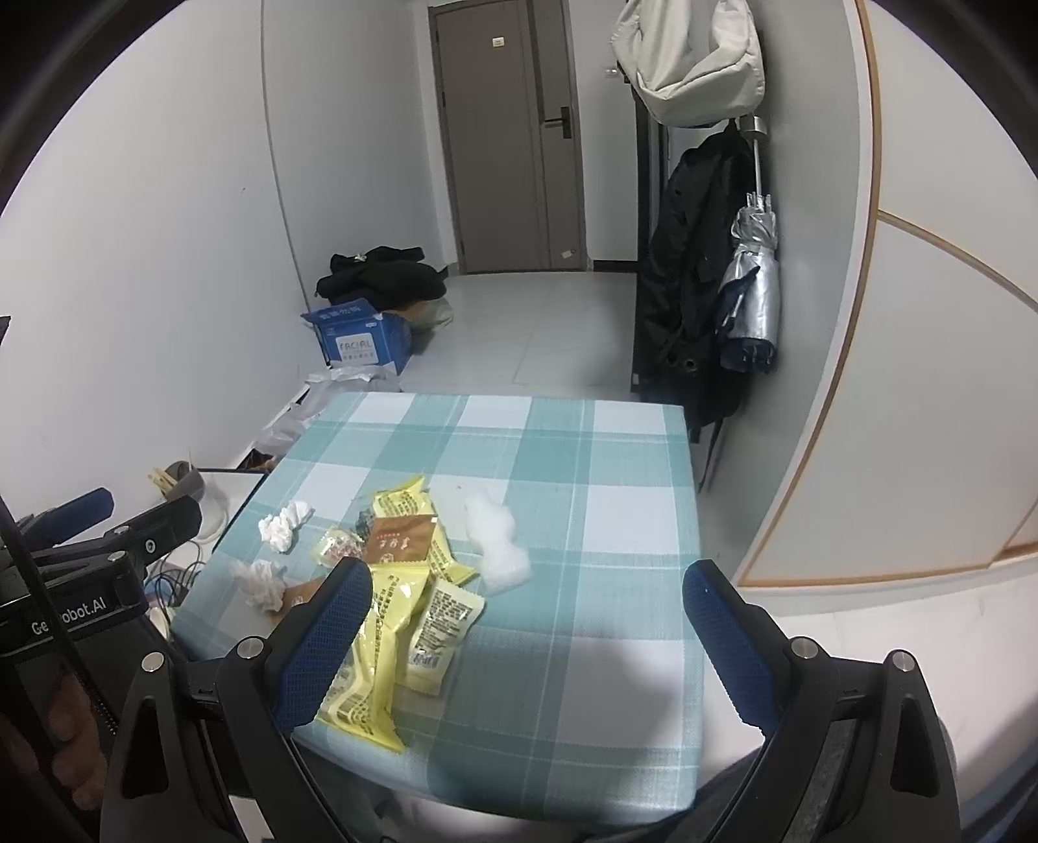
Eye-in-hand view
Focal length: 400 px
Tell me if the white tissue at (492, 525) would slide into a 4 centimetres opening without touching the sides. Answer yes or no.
yes

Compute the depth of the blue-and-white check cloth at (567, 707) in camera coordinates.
That's 20.5 centimetres.

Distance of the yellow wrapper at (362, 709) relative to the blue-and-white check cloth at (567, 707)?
Roughly 12.3 centimetres in a straight line.

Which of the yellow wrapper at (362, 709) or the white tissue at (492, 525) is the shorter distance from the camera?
Pretty sure it's the yellow wrapper.

